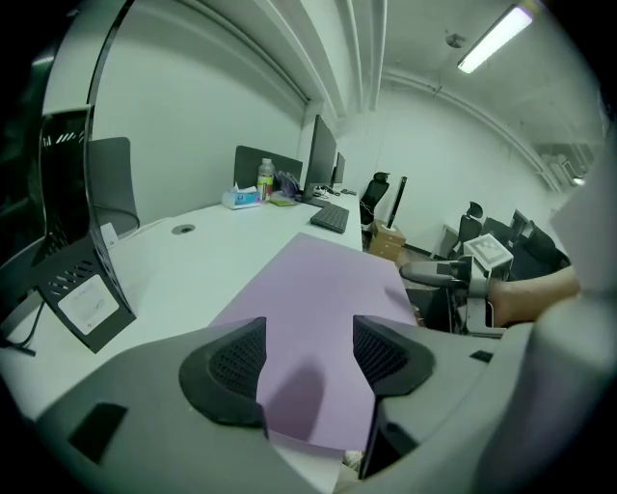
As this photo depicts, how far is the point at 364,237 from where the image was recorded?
258.7 centimetres

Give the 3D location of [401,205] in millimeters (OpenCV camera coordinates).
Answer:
(1616, -730, 2276)

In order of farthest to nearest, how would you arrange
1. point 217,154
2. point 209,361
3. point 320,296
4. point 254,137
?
point 254,137 → point 217,154 → point 320,296 → point 209,361

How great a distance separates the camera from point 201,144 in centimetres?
54.7

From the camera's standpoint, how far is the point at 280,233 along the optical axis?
42.0 centimetres

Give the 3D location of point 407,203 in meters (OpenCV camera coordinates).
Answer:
(1.712, -0.761, 2.231)

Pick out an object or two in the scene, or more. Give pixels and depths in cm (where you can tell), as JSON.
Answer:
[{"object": "folder", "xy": [317, 288], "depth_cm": 19.9}, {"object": "file holder", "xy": [83, 288]}]

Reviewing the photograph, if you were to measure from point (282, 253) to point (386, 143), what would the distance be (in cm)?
276.1

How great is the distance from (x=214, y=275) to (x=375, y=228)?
237.7 cm

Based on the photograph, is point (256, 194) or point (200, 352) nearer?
point (200, 352)

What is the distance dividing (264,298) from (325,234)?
34.4 centimetres

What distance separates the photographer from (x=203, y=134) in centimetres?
53.1

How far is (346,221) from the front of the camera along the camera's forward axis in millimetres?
630

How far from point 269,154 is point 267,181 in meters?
0.231

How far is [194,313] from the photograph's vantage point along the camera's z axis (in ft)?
0.515

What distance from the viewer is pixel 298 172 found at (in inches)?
44.32

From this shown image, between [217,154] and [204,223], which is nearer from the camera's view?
[204,223]

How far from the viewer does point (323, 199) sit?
42.62 inches
